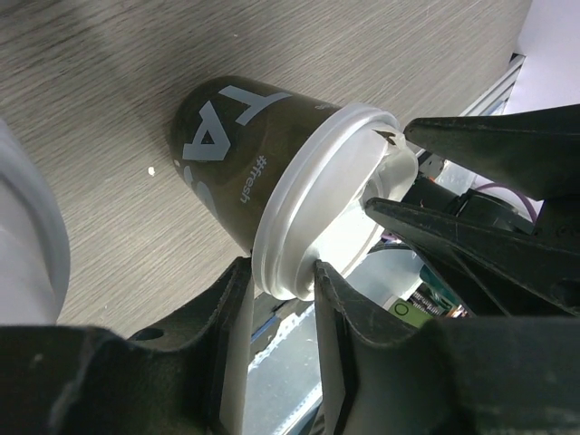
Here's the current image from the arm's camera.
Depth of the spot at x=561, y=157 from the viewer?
5.5 in

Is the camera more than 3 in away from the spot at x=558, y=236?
yes

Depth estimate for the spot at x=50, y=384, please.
1.2 in

